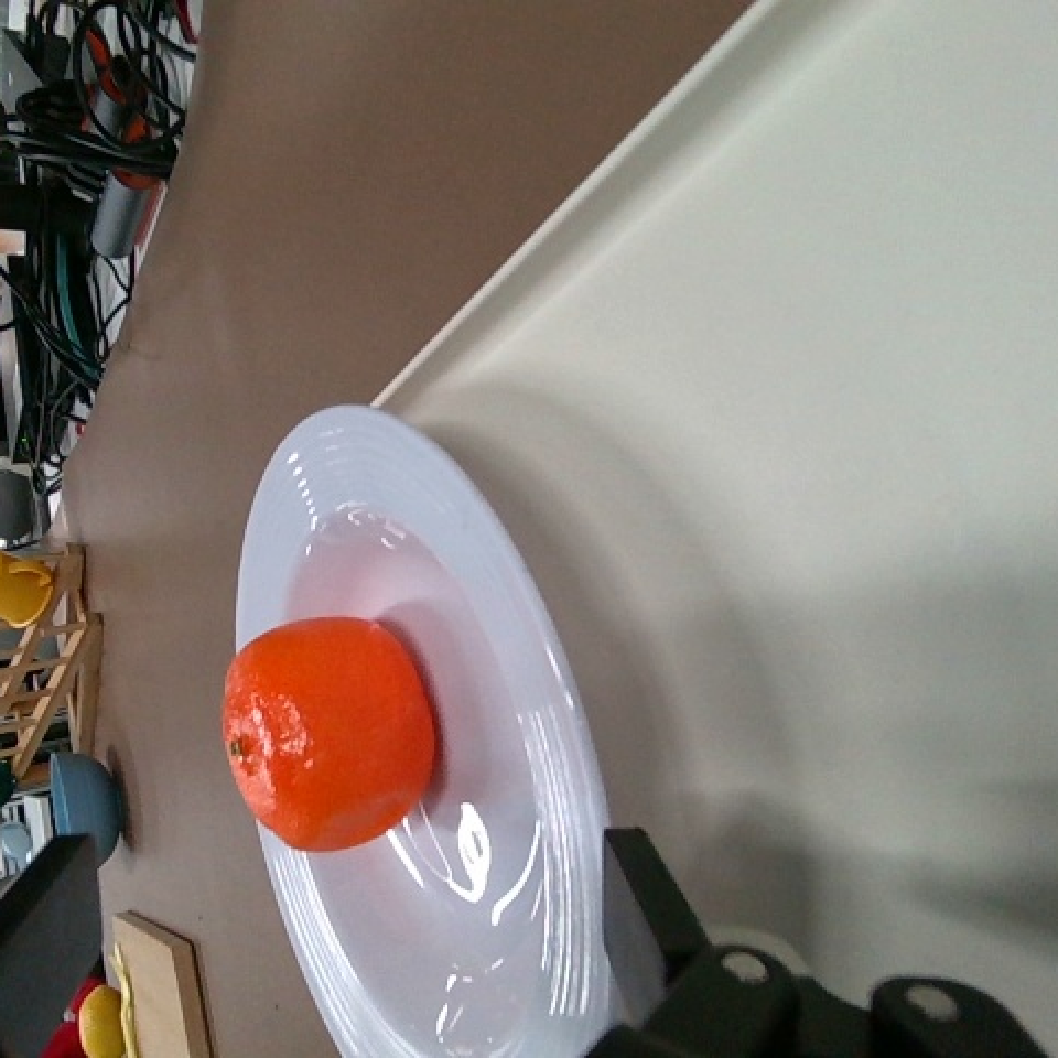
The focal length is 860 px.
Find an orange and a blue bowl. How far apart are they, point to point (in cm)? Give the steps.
Orange: at (327, 715), depth ≈ 25.1 cm
Blue bowl: at (87, 805), depth ≈ 85.0 cm
Difference in the image plane ≈ 37.0 cm
Depth difference = 85.0 - 25.1 = 59.9 cm
Total distance = sqrt(difference in the image plane^2 + depth difference^2) = sqrt(37.0^2 + 59.9^2) = 70.4 cm
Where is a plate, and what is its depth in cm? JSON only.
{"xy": [450, 935], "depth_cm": 28.3}
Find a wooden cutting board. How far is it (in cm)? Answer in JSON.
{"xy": [170, 1015], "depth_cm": 67.6}
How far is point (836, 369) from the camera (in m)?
0.149
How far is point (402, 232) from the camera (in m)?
0.281
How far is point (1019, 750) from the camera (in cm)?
12.9
